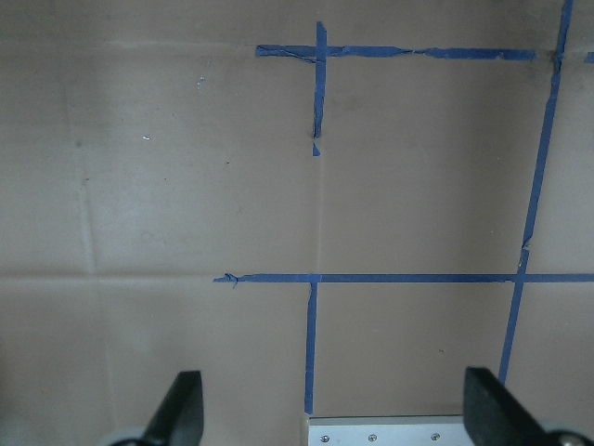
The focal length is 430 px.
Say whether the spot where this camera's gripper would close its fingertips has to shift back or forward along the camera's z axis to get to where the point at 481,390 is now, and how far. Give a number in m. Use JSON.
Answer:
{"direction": "back", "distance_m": 0.028}

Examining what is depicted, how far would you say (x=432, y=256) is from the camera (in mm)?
489

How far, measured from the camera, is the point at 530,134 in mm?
452

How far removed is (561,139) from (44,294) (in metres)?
0.591

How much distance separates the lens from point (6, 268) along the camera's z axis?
47.7cm

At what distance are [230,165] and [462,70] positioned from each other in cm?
25.4

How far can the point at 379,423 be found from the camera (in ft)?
1.786

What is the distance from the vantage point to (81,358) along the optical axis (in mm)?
513

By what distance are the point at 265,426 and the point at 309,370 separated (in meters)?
0.100

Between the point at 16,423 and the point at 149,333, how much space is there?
0.722 ft

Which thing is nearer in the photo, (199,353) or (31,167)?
(31,167)

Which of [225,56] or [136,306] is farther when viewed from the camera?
[136,306]

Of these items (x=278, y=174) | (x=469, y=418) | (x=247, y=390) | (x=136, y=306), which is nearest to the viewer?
(x=469, y=418)

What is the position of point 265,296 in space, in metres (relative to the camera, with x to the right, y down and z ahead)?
(-0.038, 0.085, 0.497)

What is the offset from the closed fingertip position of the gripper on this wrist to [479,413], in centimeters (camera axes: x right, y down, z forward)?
(4.4, 0.2, -2.7)

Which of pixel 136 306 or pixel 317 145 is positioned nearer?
pixel 317 145

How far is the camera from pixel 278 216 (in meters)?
0.470

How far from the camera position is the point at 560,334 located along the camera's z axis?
52.4 cm

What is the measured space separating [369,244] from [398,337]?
0.413ft

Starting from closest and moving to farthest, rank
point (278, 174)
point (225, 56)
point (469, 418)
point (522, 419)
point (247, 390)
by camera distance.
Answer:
point (522, 419), point (469, 418), point (225, 56), point (278, 174), point (247, 390)

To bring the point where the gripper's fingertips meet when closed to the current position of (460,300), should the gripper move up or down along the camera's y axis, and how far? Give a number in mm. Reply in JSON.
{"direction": "down", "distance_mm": 33}

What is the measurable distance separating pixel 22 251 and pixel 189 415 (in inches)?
17.17

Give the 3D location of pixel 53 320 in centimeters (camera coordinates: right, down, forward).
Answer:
(-28.4, 11.2, 49.7)

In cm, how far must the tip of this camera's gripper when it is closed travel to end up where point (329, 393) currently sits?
41.1

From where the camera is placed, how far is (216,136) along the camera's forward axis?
442 millimetres

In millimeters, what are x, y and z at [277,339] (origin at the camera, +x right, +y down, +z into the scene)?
(-25, 139, 514)

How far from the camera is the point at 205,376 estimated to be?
1.726 ft
